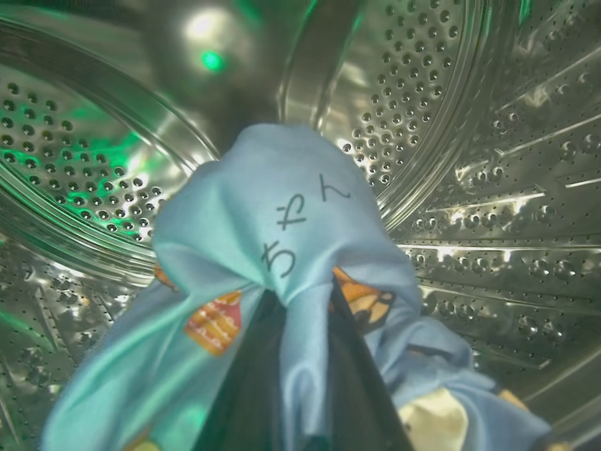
**Tell me if the surface at (231, 24) is farther away than the surface at (404, 208). Return JSON.**
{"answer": false}

**Which sits further from the lens, the surface at (105, 34) or the surface at (474, 130)? Return JSON.**
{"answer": "surface at (474, 130)"}

**Looking at this photo, what's the depth of the surface at (336, 45)? [cm] Return JSON.**
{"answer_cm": 27.1}

**Judging from the image, how far is the surface at (404, 208) from the surface at (111, 62)? [cm] Return JSON.**
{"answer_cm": 31.3}

